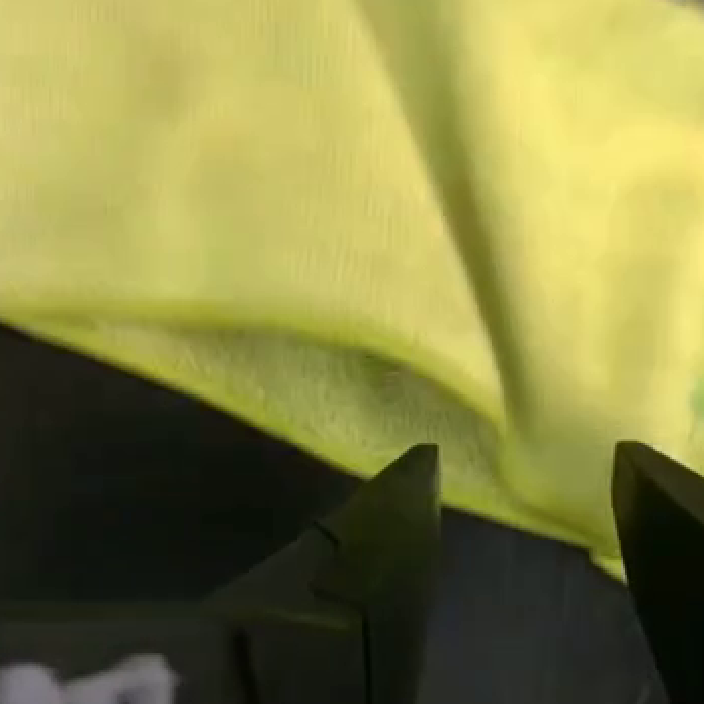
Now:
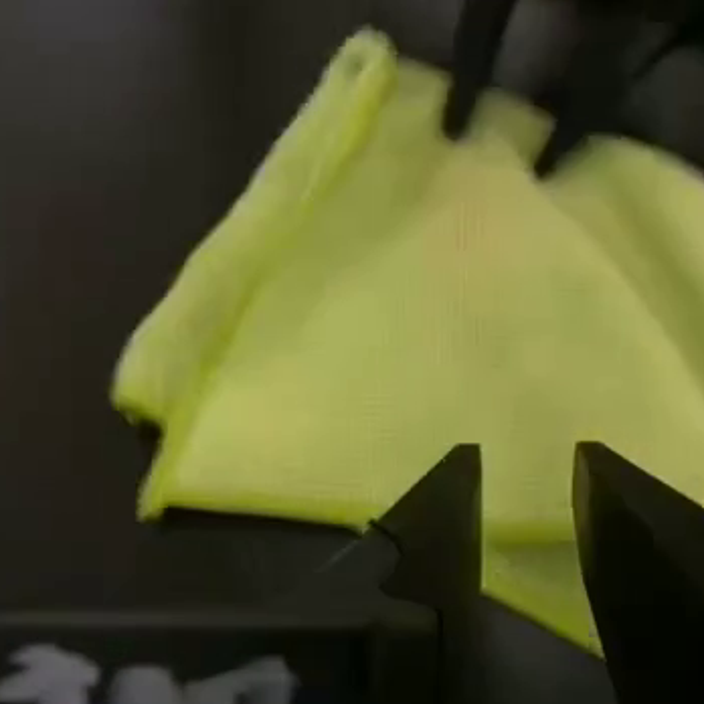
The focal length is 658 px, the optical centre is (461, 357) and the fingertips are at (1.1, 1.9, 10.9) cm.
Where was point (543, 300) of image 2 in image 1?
[241, 14]
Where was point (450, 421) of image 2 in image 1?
[104, 191]
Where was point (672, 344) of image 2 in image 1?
[389, 82]
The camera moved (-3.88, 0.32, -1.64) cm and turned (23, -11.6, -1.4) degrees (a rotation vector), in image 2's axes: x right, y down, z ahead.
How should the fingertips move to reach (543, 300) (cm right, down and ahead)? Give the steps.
Match in image 1: (241, 14)
Lens distortion: small
With the camera's turn undone = (241, 14) rotated by (-23, 11.6, 1.4) degrees = (403, 310)
Parallax in x = 403 - 543 = -140 px
Pixels from centre = 403 - 461 = -58 px
Depth = (focal length · move right - pixels from centre · move ahead) / parallax = (658 · (-3.88) - (-58) · (-1.64)) / (-140) = (-2553.04 - 95.12) / (-140) = -2648.16 / (-140) = 18.9 cm
Right of the camera = (x - centre x) · depth / focal length = (543 - 461) · 18.9 / 658 = 2.4 cm
Down from the camera = (y - centre y) · depth / focal length = (300 - 357) · 18.9 / 658 = -1.6 cm
From the fingertips = (right, down, depth) - fingertips = (2.4, -1.6, 18.9) - (1.1, 1.9, 10.9) = (1.3, -3.5, 8.0) cm
Between the fingers? no
